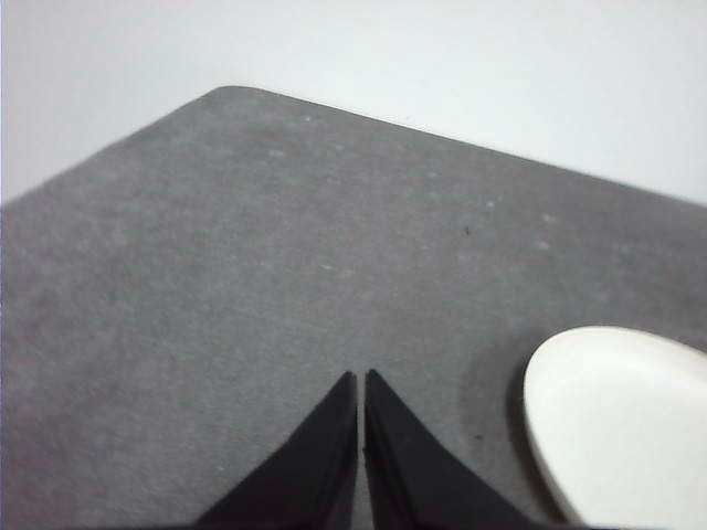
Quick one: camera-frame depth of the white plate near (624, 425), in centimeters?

30.3 cm

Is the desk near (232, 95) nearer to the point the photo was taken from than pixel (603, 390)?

no

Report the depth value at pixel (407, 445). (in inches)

3.4 in

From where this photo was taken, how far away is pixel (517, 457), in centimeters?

26.8 cm

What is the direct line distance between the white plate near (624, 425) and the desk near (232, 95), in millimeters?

577 mm

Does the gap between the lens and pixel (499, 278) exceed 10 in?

yes

